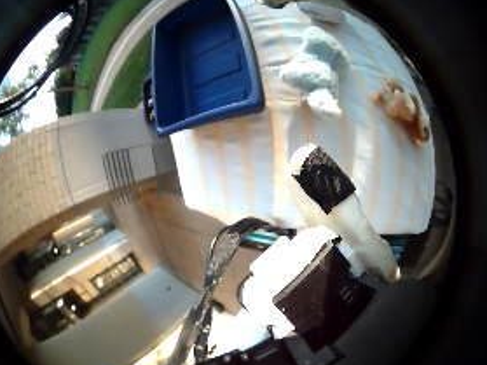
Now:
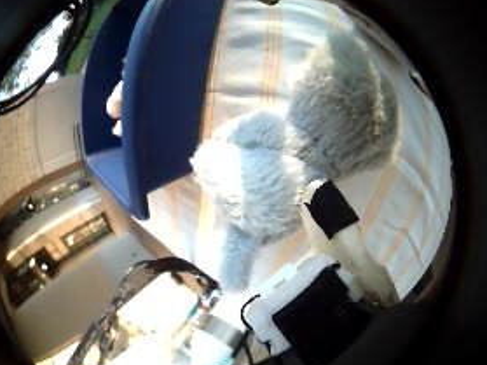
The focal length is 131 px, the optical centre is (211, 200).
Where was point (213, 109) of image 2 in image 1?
[267, 72]
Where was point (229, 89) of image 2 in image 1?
[272, 62]
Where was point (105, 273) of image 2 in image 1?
[139, 310]
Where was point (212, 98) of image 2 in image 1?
[264, 68]
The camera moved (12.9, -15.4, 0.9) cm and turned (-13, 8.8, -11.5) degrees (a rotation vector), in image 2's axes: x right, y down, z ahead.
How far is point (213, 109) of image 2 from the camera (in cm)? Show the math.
Match in image 1: (267, 72)
Lens distortion: too large to triangulate
Depth by eye ≈ 12.1 cm
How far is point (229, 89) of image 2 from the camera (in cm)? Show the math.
Match in image 1: (272, 62)
Lens distortion: too large to triangulate
Depth by eye ≈ 10.3 cm
